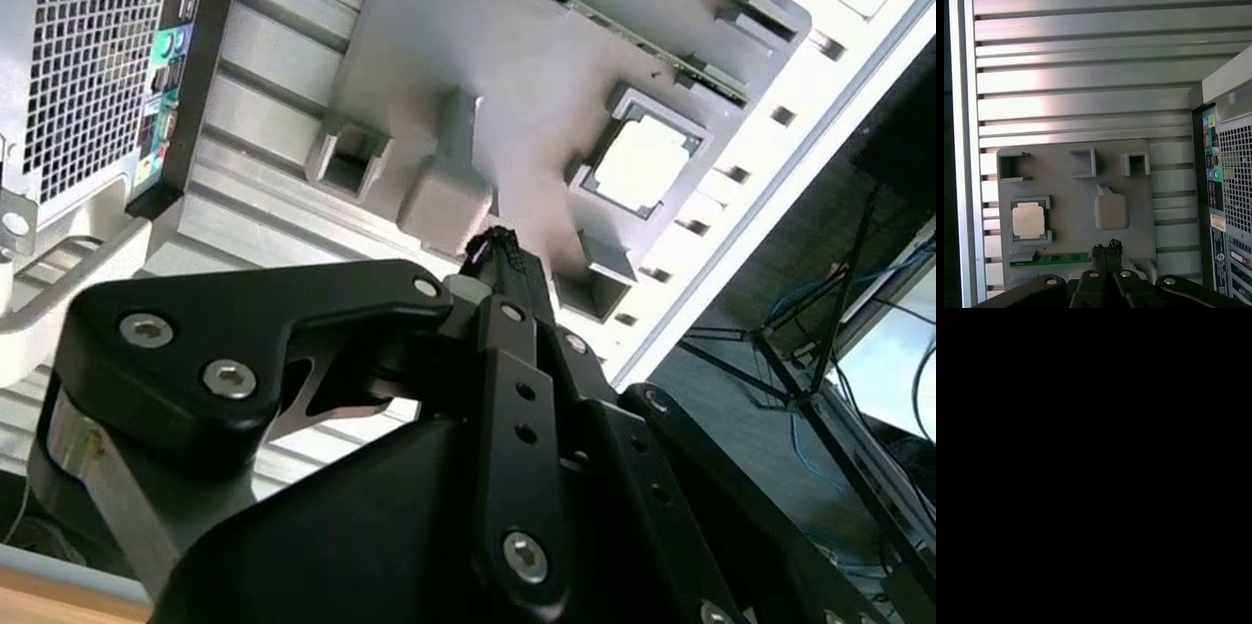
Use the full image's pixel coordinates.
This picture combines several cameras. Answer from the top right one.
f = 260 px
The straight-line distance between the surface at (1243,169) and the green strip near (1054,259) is 25.8 centimetres.
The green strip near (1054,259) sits 34.4 centimetres from the camera.
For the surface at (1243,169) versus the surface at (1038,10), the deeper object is the surface at (1038,10).
